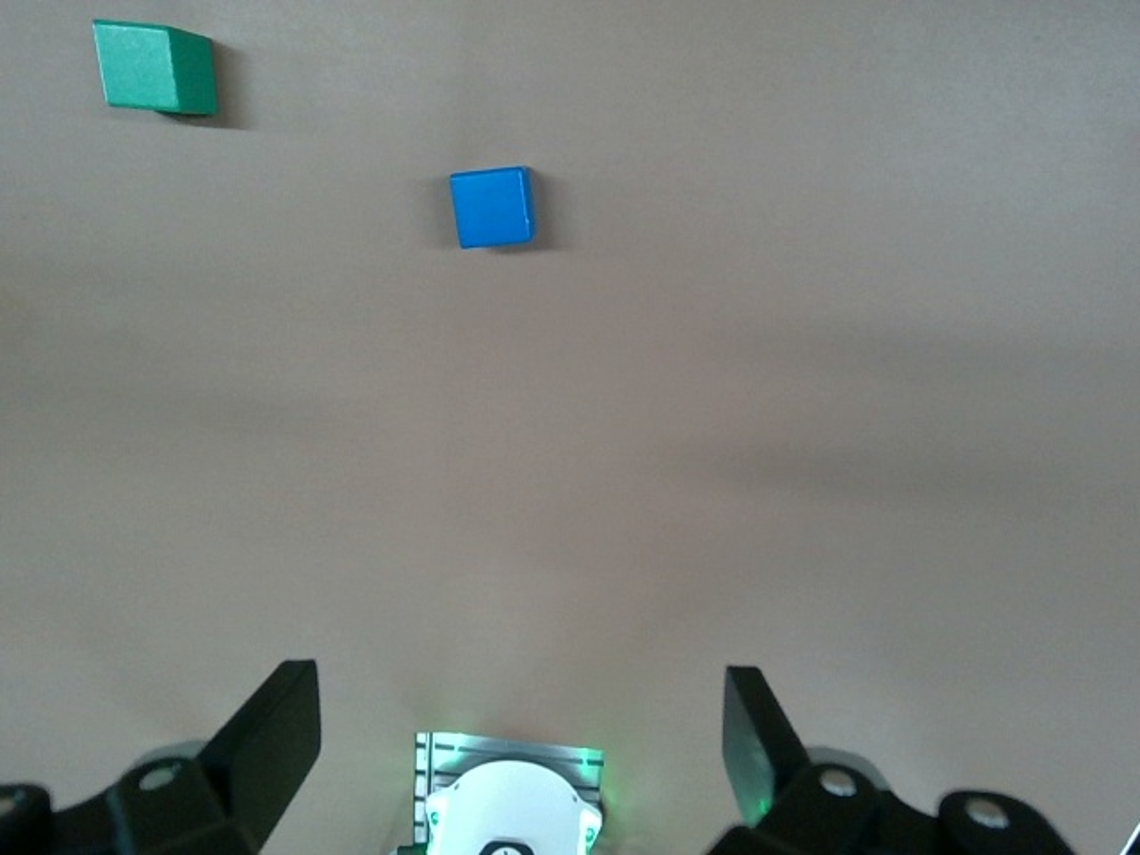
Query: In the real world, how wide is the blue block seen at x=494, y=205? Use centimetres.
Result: Something like 6 centimetres.
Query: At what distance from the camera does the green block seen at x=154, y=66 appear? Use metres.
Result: I'd estimate 0.44 metres.
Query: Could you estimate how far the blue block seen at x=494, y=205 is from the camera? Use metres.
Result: Approximately 0.47 metres.
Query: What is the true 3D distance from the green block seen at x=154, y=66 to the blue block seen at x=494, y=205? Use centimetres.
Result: My estimate is 23 centimetres.
